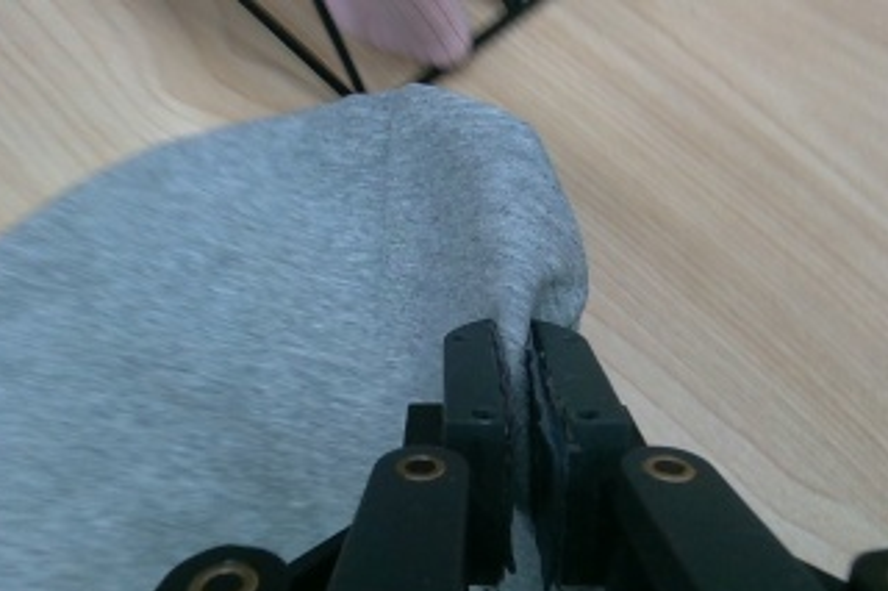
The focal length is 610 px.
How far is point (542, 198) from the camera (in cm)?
13.1
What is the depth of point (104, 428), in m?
0.146
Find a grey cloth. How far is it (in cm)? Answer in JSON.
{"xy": [148, 381], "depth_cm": 15.3}
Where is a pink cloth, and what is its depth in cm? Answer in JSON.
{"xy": [417, 29], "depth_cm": 18.9}
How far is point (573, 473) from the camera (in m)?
0.074
